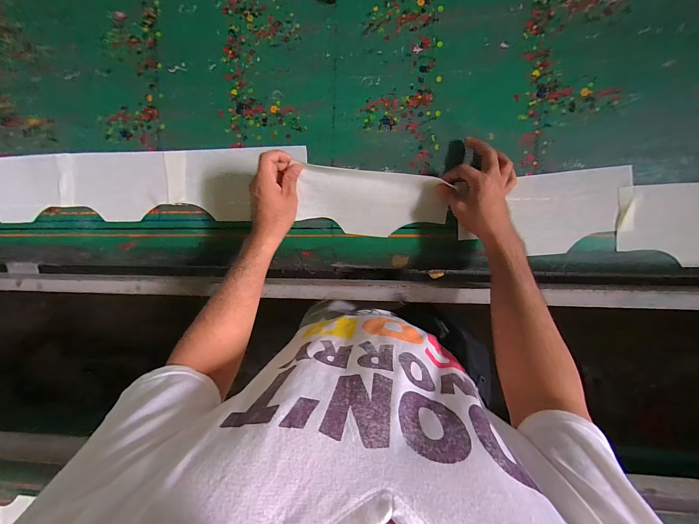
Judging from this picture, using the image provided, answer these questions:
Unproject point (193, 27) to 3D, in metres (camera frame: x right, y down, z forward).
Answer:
(-0.298, -0.447, 0.561)

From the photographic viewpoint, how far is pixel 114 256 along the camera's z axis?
636 mm

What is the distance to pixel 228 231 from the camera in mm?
581

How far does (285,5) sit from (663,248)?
0.78 m

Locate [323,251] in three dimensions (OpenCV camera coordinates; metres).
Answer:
(-0.049, -0.019, 0.558)

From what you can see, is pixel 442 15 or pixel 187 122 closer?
pixel 442 15

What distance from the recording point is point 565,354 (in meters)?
0.38

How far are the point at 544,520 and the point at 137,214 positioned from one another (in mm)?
747

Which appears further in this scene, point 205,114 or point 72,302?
point 72,302

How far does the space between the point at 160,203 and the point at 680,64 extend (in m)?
0.94

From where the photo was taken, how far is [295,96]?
542 millimetres

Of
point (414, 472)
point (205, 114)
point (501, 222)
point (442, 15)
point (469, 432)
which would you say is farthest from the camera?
point (205, 114)

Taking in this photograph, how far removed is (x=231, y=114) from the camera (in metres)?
0.56

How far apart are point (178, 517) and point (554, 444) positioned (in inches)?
13.05

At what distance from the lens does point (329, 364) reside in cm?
34.5

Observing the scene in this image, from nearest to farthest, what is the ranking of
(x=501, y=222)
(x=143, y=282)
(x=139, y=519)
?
(x=139, y=519)
(x=501, y=222)
(x=143, y=282)

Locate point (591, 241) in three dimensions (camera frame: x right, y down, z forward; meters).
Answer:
(0.411, -0.034, 0.500)

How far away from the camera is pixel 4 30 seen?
622mm

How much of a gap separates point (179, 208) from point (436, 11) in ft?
1.94

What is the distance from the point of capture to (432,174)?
20.42 inches

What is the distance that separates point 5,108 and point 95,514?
0.89 meters

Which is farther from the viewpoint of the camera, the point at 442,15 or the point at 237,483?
the point at 442,15

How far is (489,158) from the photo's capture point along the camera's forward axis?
1.534ft
